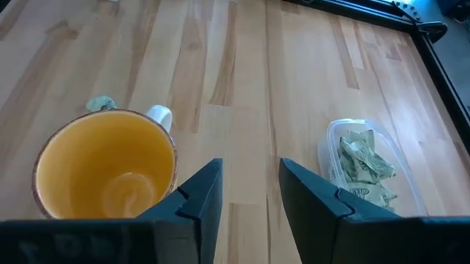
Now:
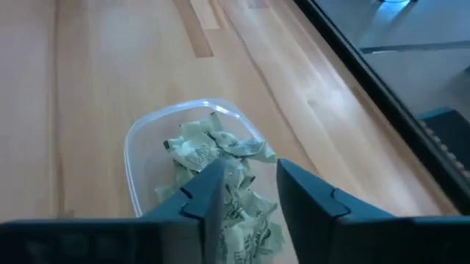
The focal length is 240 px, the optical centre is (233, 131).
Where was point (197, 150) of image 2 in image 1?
[360, 149]
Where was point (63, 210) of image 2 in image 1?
[276, 155]
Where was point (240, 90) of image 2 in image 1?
[374, 119]
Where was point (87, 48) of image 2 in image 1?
[284, 61]
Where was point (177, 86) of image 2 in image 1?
[335, 104]
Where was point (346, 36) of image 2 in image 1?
[462, 101]
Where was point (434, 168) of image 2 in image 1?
out of view
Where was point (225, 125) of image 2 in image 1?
[374, 140]
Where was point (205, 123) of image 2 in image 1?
[363, 135]
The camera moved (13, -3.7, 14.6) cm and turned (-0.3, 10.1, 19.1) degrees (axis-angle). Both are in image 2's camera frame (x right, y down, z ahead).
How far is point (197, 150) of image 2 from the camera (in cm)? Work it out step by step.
Match in image 1: (360, 149)
Lens distortion: small
Without the rotation = (360, 149) rotated by (0.3, -10.1, -19.1) degrees = (309, 114)
Disparity in x = 309 - 197 = 112 px
Pixels from centre = 309 - 233 = 76 px
Depth = (focal length * move right - pixels from centre * move ahead) / disparity = (240 * 13 - 76 * 14.6) / 112 = (3120 - 1109.6) / 112 = 2010.4 / 112 = 17.9 cm
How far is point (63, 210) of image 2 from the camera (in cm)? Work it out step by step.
Match in image 1: (276, 155)
Lens distortion: small
Without the rotation = (276, 155) rotated by (0.3, -10.1, -19.1) degrees = (239, 145)
Disparity in x = 239 - 63 = 176 px
Pixels from centre = 239 - 233 = 6 px
Depth = (focal length * move right - pixels from centre * move ahead) / disparity = (240 * 13 - 6 * 14.6) / 176 = (3120 - 87.6) / 176 = 3032.4 / 176 = 17.2 cm
